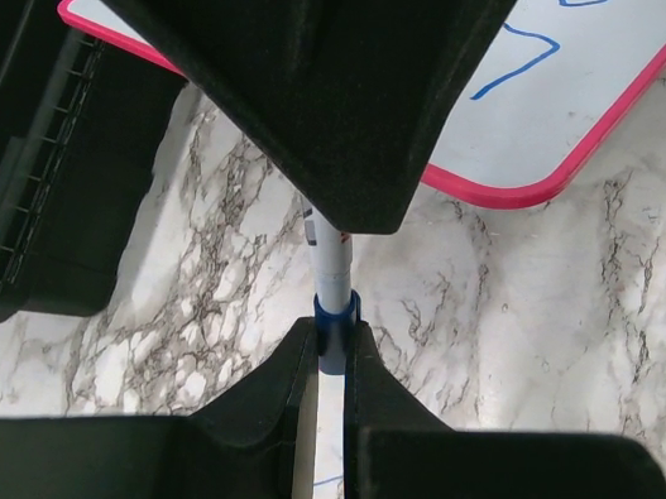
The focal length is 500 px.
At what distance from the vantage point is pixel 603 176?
0.31 meters

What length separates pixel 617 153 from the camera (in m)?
0.31

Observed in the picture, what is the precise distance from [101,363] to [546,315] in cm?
38.5

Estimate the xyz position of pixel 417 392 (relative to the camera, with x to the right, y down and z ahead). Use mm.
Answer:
(57, 96, 326)

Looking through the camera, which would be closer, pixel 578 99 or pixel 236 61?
pixel 236 61

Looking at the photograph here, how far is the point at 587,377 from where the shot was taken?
0.937 feet

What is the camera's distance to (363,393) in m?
0.09

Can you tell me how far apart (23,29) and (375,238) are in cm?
29.2

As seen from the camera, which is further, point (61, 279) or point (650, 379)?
point (61, 279)

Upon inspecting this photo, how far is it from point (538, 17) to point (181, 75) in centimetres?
36.1

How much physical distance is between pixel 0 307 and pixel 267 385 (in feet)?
1.21

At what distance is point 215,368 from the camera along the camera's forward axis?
40.1cm

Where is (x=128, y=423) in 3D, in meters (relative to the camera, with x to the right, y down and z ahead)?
(-0.015, 0.012, 0.035)

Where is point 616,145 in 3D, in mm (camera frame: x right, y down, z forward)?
(183, -67, 314)

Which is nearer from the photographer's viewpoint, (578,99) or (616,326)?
(578,99)

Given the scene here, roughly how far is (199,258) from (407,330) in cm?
20.2

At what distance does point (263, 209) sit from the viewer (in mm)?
423

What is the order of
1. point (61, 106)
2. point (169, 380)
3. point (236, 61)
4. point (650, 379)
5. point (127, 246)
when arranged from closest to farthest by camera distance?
point (236, 61) → point (650, 379) → point (61, 106) → point (169, 380) → point (127, 246)

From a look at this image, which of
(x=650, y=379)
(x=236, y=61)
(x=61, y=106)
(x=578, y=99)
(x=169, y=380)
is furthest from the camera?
(x=169, y=380)

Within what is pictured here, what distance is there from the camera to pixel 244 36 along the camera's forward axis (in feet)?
0.21

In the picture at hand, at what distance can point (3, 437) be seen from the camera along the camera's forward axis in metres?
0.03

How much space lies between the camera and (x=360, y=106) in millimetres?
73

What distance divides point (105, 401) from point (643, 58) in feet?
1.52
